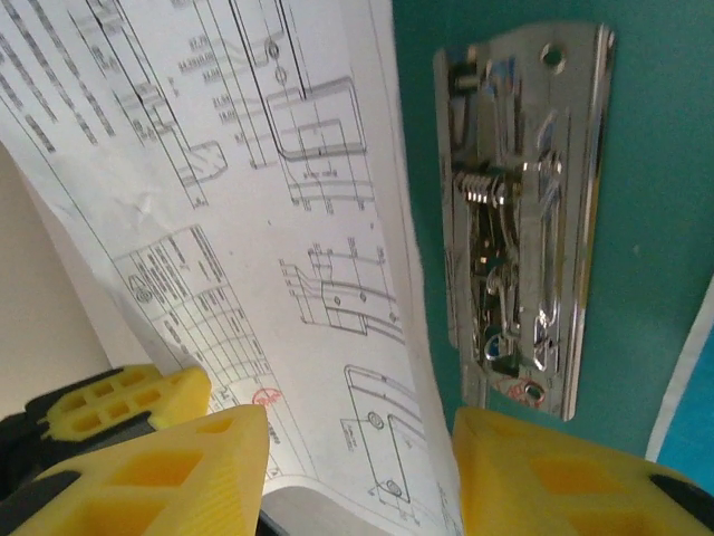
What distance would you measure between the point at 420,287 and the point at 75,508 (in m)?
0.103

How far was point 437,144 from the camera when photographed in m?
0.114

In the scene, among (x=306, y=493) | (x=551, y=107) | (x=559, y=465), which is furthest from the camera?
(x=306, y=493)

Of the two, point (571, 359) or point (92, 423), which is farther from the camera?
point (92, 423)

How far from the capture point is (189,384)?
19.9 cm

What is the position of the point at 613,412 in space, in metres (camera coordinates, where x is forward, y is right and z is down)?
(0.111, 0.066, 0.037)

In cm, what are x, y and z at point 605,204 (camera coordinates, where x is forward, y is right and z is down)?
(9.3, 5.3, -1.3)

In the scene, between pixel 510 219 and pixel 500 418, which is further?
pixel 510 219

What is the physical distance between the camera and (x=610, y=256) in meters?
0.096

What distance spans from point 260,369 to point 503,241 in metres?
0.141

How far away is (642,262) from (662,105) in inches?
1.26

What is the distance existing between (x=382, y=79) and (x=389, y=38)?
1.0 cm

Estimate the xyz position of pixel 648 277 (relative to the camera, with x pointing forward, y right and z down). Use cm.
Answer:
(9.3, 6.3, 0.2)

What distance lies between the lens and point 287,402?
219mm

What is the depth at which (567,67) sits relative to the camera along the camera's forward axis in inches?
3.42

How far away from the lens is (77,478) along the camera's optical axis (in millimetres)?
62

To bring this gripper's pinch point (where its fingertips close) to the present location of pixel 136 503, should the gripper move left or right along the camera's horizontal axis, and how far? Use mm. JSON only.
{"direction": "left", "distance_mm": 31}

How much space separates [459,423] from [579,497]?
0.032 metres

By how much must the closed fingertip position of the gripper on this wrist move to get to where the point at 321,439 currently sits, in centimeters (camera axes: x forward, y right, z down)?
(12.7, -1.8, 5.3)

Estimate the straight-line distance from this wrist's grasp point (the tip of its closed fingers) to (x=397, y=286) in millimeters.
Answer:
59

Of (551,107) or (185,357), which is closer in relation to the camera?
(551,107)

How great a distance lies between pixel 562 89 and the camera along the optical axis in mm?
89

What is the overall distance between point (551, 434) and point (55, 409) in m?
0.193

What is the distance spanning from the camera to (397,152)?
0.123 metres

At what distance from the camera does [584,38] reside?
8.3 centimetres

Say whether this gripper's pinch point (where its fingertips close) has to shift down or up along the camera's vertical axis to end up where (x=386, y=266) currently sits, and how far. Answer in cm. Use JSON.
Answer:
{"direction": "up", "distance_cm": 3.4}

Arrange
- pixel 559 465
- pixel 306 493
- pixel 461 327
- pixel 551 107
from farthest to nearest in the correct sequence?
pixel 306 493 > pixel 461 327 > pixel 551 107 > pixel 559 465
